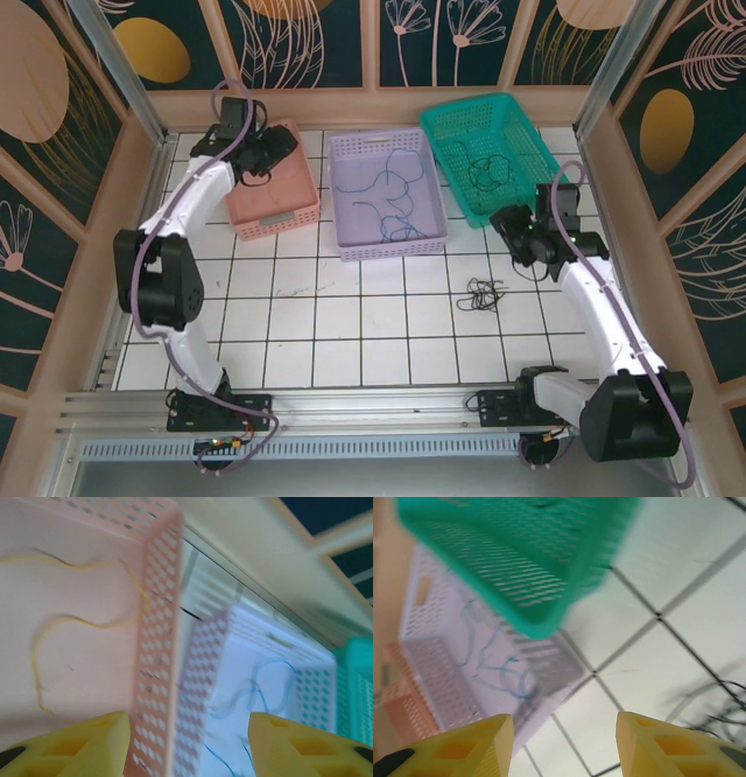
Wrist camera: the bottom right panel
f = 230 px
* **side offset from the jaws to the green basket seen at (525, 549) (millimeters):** 49 to the left
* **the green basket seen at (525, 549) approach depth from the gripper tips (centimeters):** 26.6
